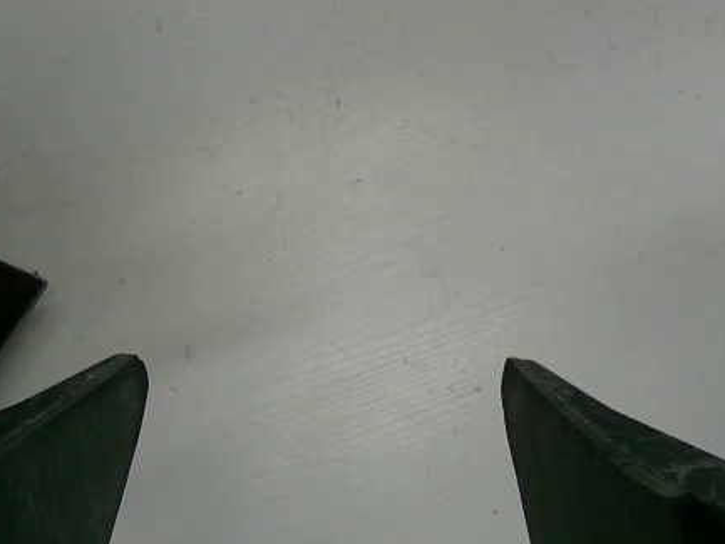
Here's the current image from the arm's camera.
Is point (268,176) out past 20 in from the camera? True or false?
False
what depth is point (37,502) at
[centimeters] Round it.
10 cm from the camera.
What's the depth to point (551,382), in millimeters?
Maybe 125 mm.
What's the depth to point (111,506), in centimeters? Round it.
It's roughly 13 cm from the lens.
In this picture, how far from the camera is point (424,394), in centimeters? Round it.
It's about 33 cm away.
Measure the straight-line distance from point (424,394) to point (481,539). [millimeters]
Roughly 83 mm.
